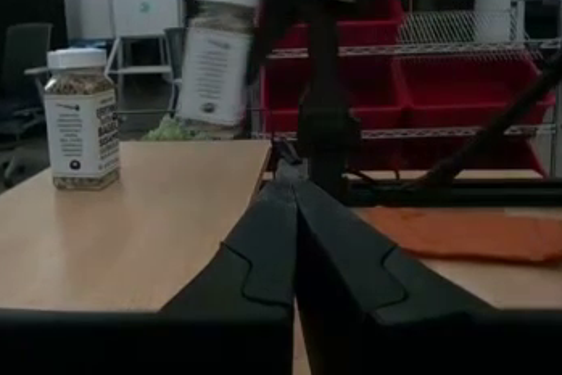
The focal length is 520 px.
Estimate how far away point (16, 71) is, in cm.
360.2
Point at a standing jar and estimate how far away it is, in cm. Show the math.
Pixel: (81, 118)
Endpoints: (74, 49), (87, 189)
Size in the image = sqrt((87 - 74)^2 + (189 - 49)^2) = 141 px
Physical size ≈ 10.6 cm
Depth = focal length * physical size / size in the image = 520 * 10.6 / 141 = 39.1 cm
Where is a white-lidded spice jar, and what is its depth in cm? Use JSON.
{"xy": [213, 63], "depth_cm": 36.2}
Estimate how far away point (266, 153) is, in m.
0.50
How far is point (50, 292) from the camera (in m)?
0.25
